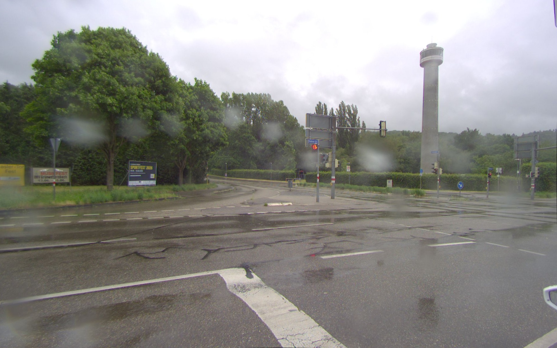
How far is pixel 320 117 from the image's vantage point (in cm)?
2151

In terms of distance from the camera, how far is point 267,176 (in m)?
77.2

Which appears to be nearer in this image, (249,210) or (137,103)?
(249,210)

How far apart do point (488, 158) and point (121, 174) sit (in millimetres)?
80799

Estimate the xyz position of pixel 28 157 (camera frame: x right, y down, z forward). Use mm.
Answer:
(-30312, -2209, 34310)

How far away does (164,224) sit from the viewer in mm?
28087

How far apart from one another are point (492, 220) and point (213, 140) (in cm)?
2571

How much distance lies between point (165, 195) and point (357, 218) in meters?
13.1

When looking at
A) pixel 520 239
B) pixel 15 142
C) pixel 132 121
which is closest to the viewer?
pixel 520 239

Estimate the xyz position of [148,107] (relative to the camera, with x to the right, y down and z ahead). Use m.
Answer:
(-9.24, -4.60, 19.93)

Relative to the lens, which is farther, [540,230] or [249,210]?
[249,210]

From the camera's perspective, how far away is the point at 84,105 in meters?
18.9

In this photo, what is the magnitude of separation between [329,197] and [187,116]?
21832 millimetres

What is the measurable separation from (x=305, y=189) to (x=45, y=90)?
2018 centimetres

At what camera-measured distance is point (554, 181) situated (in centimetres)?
3831

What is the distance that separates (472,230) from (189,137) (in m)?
25.2

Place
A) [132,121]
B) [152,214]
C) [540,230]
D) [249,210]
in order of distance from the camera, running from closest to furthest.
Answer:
1. [540,230]
2. [152,214]
3. [249,210]
4. [132,121]

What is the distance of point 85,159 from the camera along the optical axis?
36.9 metres

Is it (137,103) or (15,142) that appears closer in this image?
(137,103)

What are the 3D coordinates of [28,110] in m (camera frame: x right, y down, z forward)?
(-17.05, -4.30, 19.32)

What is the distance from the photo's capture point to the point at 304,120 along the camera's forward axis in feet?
69.4

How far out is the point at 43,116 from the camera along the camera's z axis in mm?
19623

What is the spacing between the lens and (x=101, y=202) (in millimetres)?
14467
